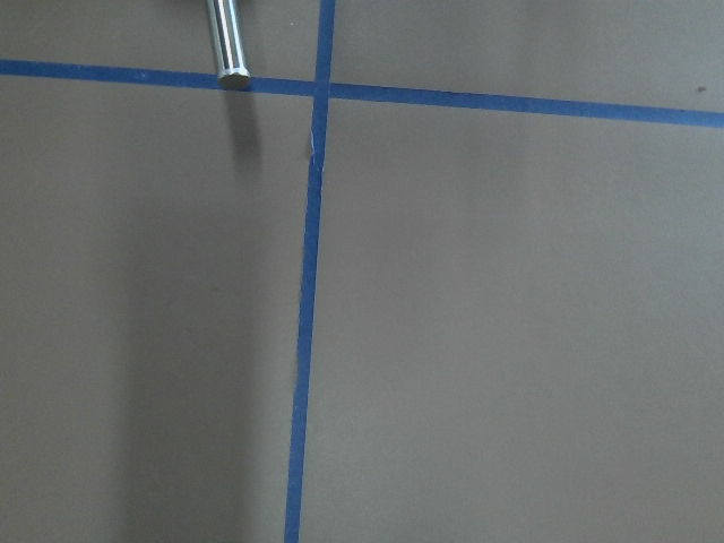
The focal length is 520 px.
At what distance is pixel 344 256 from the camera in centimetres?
35.4

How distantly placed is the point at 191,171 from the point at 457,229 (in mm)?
183

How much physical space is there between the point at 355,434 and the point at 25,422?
0.222 meters

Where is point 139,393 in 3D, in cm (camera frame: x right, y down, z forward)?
(-15.0, 8.3, 35.2)

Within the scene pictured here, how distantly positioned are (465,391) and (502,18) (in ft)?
0.836

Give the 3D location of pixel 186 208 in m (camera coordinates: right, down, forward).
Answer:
(-0.118, -0.041, 0.350)

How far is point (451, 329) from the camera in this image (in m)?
0.357

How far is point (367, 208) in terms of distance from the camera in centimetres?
35.3

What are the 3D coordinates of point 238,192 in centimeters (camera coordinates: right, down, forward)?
(-8.4, -5.2, 35.0)

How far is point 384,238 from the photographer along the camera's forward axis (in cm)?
35.4

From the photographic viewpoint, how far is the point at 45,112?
34.5 centimetres

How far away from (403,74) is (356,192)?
86 mm

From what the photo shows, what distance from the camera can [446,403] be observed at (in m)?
0.358

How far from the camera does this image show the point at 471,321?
35.7cm

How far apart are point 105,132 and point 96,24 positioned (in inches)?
2.83

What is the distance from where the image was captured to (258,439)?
13.97 inches

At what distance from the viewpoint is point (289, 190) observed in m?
0.351

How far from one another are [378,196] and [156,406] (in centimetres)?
20.6
